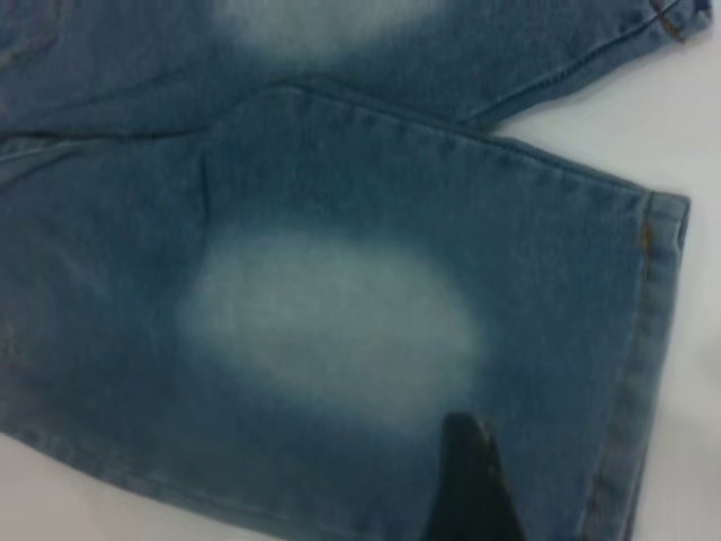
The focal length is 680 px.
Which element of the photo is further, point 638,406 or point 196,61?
point 196,61

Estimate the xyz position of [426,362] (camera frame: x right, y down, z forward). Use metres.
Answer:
(0.036, 0.043, 0.346)

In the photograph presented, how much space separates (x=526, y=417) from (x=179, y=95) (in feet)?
0.896

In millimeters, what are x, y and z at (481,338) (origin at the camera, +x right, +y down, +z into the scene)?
(63, 31, 340)

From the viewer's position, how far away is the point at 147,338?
0.406m

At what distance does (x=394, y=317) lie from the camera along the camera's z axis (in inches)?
14.01

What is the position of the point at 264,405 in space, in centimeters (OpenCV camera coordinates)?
(-4.9, 7.0, 37.3)

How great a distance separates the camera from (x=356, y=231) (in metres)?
0.369

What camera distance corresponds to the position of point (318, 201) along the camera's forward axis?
37.7 cm

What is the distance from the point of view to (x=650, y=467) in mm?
324

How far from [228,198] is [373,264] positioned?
0.096 meters

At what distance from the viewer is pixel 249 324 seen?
38.4cm

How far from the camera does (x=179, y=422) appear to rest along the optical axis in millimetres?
391

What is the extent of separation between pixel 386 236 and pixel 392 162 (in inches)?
1.55

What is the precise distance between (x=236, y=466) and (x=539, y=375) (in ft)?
0.549

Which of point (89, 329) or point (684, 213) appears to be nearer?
point (684, 213)

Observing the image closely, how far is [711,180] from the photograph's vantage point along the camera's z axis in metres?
0.328

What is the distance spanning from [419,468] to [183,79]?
264mm

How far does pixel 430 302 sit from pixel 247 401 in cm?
11.6

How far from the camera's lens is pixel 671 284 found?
31.9 cm
